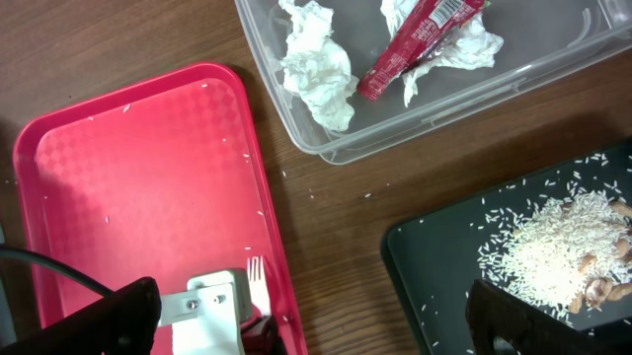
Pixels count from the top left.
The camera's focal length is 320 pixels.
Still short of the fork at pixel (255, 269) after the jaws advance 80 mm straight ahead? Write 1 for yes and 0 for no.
1
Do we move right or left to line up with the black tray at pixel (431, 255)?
right
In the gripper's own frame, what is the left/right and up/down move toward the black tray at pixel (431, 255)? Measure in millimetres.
115 right, 130 down
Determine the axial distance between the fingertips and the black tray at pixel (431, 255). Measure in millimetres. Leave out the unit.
182
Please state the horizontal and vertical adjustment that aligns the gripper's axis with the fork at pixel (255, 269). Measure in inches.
2.4 left, 6.2 down
